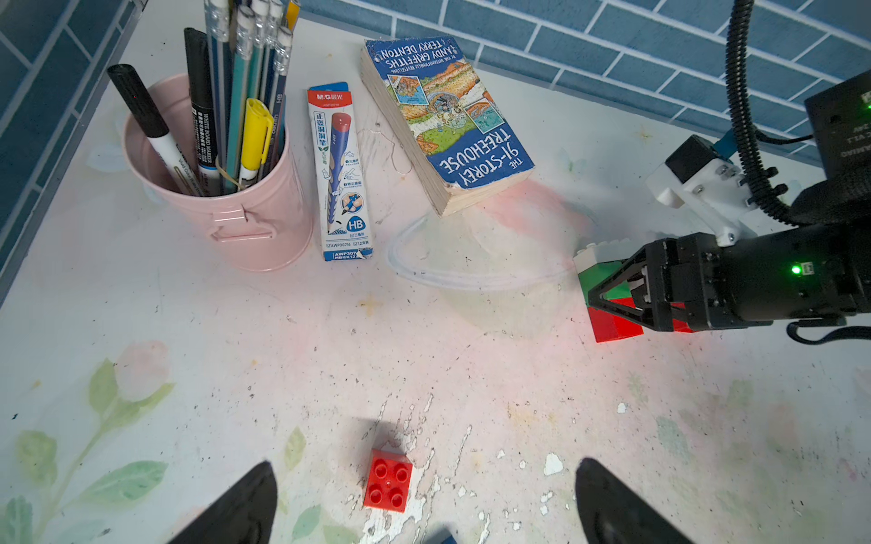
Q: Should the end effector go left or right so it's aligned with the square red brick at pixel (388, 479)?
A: left
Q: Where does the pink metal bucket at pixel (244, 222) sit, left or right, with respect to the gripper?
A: left
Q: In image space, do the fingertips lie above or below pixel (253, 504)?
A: above
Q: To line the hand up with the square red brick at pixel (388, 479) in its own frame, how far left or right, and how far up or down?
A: left by 2.8 cm; down by 13.5 cm
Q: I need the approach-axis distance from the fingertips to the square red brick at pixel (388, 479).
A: 8.3 cm
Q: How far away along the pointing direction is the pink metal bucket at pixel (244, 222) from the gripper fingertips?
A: 14.2 cm
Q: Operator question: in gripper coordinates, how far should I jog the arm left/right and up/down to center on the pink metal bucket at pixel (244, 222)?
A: left by 12.3 cm; up by 3.4 cm
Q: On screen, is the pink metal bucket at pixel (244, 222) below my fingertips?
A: no
